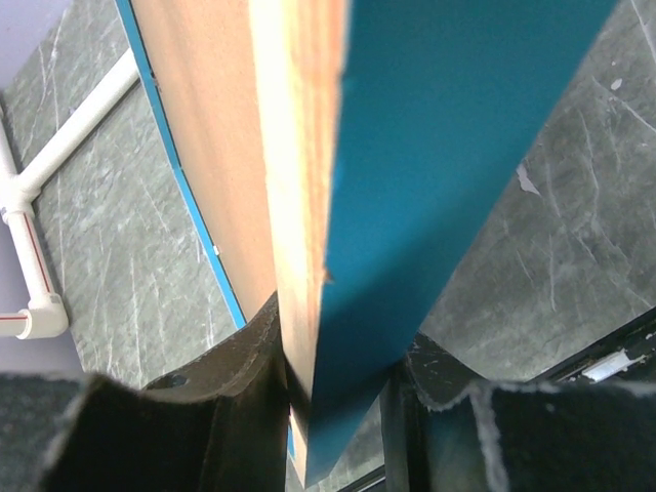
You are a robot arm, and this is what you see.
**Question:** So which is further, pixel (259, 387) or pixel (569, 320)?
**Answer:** Pixel (569, 320).

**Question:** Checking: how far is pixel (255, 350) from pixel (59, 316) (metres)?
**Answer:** I'd say 0.541 m.

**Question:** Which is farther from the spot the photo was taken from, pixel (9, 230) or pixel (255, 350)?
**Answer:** I think pixel (9, 230).

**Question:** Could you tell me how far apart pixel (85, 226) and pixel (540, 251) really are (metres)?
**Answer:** Roughly 0.515 m in a straight line.

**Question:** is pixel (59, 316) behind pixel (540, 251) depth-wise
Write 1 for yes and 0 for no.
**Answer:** 1

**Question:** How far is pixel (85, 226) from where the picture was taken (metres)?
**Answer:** It's 0.561 m away.

